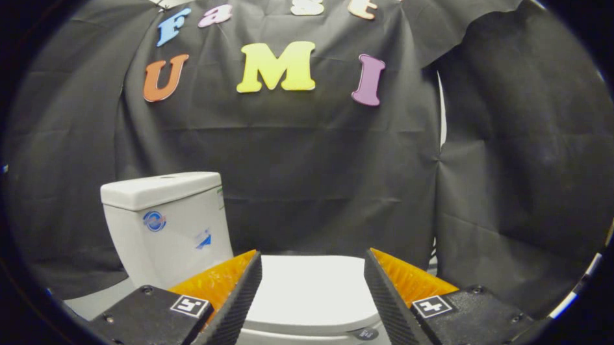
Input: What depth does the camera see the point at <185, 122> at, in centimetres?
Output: 102.5 cm.
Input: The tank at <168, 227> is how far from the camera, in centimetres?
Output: 34.9 cm.
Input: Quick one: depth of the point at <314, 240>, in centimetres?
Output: 112.3 cm.
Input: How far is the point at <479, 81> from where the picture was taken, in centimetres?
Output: 51.6 cm.
